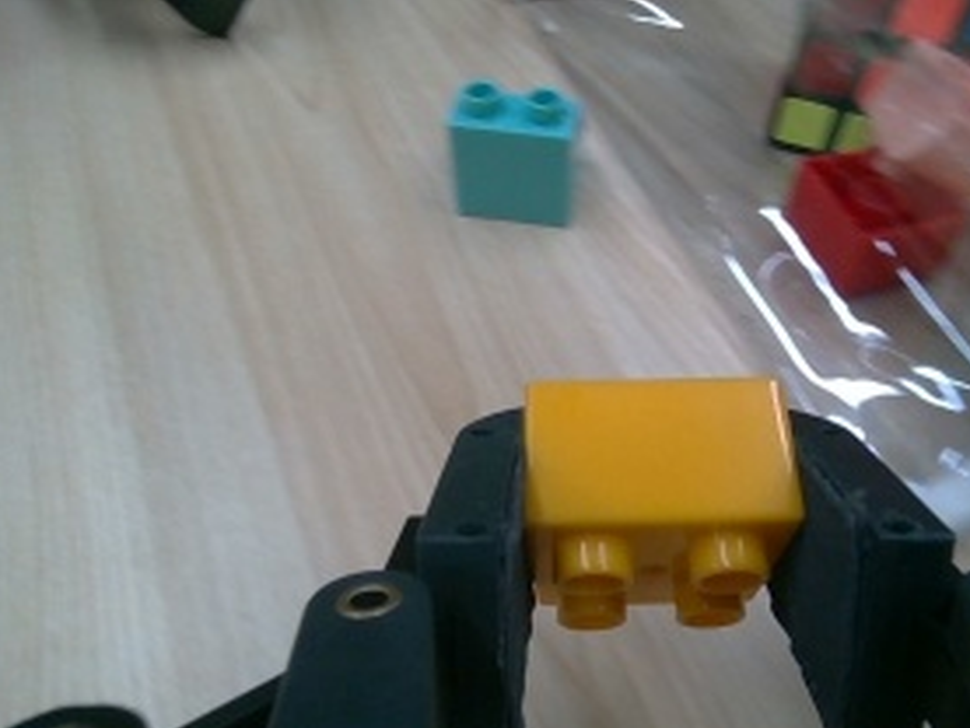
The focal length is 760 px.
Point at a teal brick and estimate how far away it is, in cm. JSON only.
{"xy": [516, 131], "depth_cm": 18.7}
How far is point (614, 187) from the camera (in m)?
0.219
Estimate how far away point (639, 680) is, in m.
0.140
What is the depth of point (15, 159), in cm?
21.8
